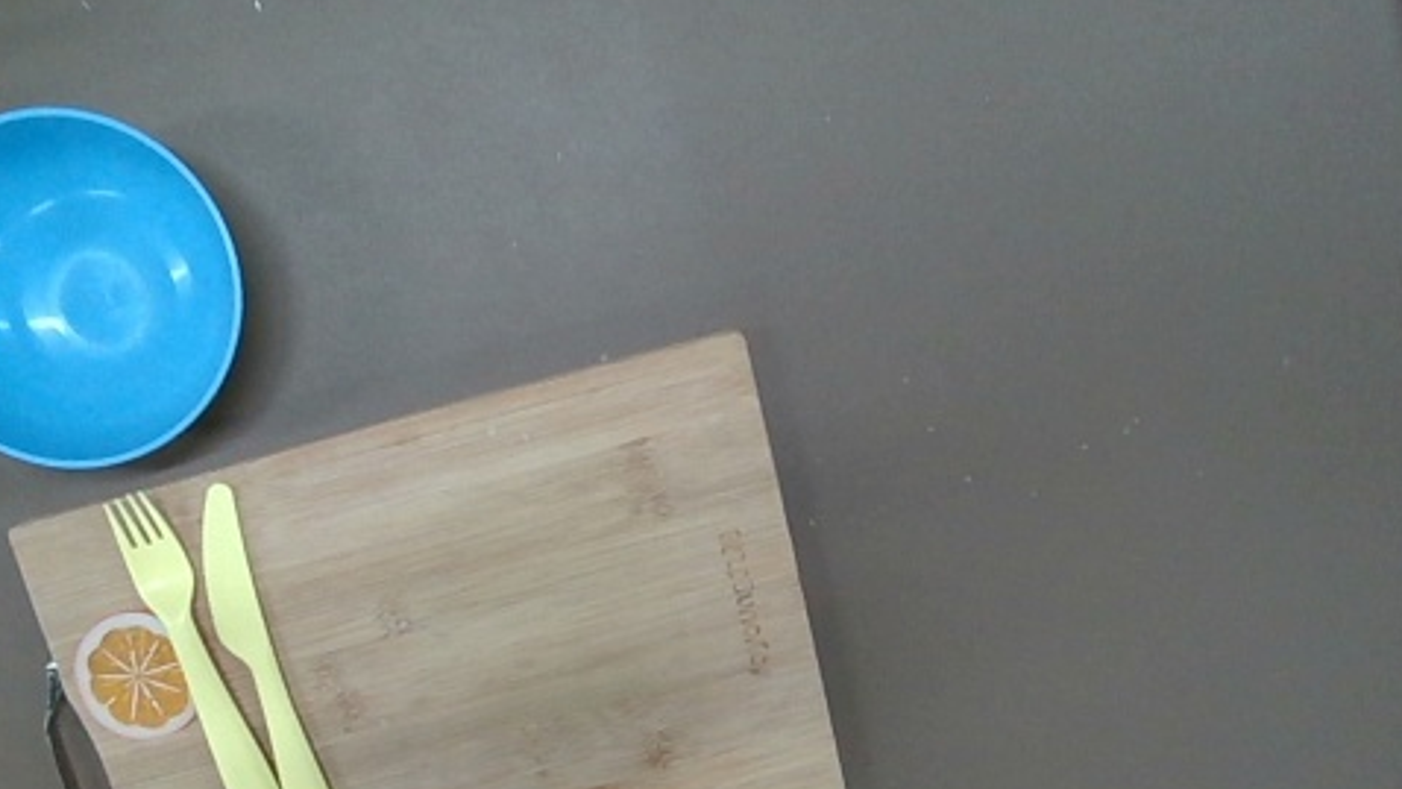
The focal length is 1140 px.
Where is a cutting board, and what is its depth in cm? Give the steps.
Location: (535, 602)
Opposite edges: (104, 759), (796, 579)
Size in pixels = √((796 − 104)² + (759 − 579)²) = 715 px
Real size ≈ 32.0 cm
Distance = focal length × real size ÷ size in pixels = 1140 × 32.0 ÷ 715 = 51.0 cm
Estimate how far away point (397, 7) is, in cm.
46.8
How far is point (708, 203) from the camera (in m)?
0.488
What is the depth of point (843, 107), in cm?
48.3
